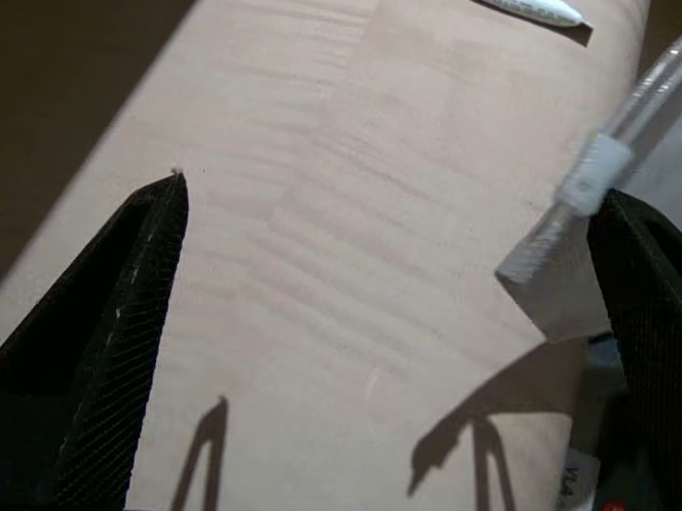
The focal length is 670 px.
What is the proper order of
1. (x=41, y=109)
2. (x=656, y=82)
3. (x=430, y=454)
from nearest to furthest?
(x=656, y=82)
(x=430, y=454)
(x=41, y=109)

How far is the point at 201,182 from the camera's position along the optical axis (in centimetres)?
26.8

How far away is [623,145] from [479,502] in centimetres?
13.6

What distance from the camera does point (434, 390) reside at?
23.3 cm

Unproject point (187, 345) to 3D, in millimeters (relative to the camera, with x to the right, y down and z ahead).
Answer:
(-54, 31, 236)

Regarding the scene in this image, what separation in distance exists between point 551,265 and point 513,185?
14.0 cm

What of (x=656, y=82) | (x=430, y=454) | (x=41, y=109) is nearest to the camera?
(x=656, y=82)

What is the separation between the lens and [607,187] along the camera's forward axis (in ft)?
0.417

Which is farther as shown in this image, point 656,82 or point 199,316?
point 199,316

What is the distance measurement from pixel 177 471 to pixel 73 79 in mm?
176

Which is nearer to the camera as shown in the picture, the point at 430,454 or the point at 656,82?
the point at 656,82

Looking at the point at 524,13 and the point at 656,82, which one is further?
the point at 524,13

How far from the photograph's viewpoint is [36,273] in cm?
24.6

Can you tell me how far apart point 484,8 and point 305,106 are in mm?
106

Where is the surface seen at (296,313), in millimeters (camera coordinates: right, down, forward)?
(-16, 21, 243)

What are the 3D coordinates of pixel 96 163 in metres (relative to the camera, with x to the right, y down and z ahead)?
(-0.099, -0.038, 0.270)

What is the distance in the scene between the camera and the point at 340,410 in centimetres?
22.8

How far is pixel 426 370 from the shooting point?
0.236 metres

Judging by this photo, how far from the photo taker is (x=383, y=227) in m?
0.261

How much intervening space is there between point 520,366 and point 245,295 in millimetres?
102

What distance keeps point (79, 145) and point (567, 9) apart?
228 mm

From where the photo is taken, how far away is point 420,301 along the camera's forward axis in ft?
0.814

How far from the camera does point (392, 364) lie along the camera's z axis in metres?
0.236
